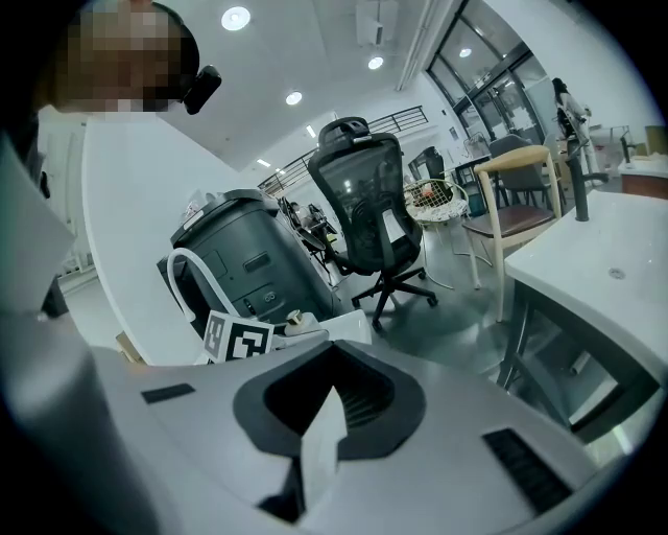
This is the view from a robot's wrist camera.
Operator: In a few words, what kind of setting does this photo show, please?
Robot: An indoor office or workspace
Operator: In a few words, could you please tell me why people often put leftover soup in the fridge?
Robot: To keep it from spoiling
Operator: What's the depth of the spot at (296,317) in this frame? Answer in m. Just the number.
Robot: 0.283
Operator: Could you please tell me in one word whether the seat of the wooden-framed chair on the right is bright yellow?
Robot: Brown
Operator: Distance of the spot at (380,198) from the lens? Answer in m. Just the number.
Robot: 0.732
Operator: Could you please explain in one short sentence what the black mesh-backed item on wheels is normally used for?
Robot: It is an office chair, used for sitting on while working at a desk.
